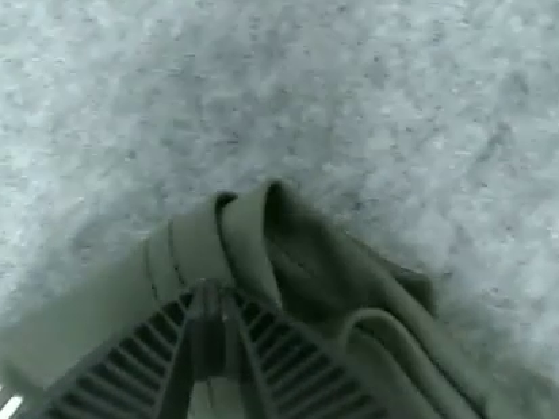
Can you tell how far the spot at (72, 238) is from the camera? Answer in inches. Reply in plain English.

About 6.6 in.

What is the depth value of the spot at (474, 279)? Answer in inches. Reply in plain English.

About 6.4 in from the camera.

Using depth, how far is the spot at (126, 214) from the spot at (370, 130)? Answer in inches. Reply in plain English.

Just about 2.8 in.

depth of the spot at (75, 161)
Answer in inches. Reply in plain English.

Looks like 6.6 in.

What is the depth value of the spot at (126, 214)? Answer in inches. Reply in plain English.

It's about 6.6 in away.

